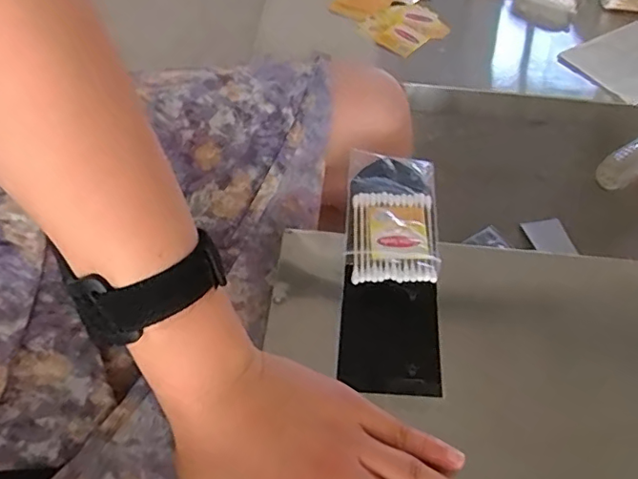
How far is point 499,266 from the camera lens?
160.9 centimetres

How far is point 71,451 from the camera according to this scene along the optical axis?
1.177 ft

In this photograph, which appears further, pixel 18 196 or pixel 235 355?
pixel 235 355

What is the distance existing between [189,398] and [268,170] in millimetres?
197

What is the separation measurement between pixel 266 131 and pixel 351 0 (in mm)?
249

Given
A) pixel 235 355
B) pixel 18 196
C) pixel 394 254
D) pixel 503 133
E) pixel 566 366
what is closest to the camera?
pixel 18 196

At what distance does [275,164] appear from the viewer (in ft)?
1.355

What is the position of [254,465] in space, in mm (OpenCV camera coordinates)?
(-30, 105, 257)

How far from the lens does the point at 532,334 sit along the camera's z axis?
164.7 centimetres

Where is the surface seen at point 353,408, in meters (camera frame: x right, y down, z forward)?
(0.018, 0.087, 0.283)

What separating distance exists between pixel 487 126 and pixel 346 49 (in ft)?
2.348

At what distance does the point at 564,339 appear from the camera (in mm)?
1580

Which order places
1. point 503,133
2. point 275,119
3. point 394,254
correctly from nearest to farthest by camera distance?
point 394,254, point 275,119, point 503,133

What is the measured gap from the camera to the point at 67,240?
0.761ft

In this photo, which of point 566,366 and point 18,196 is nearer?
point 18,196

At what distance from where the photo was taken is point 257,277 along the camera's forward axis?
41.4cm

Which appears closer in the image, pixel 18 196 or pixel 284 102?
pixel 18 196

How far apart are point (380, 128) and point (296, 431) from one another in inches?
10.00

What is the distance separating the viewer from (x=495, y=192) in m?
1.251

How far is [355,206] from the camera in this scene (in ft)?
1.265

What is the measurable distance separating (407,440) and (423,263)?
0.389ft

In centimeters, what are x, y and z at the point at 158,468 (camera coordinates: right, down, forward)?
(-10.1, 14.5, 35.5)

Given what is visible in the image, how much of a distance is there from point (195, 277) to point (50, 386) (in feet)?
0.583
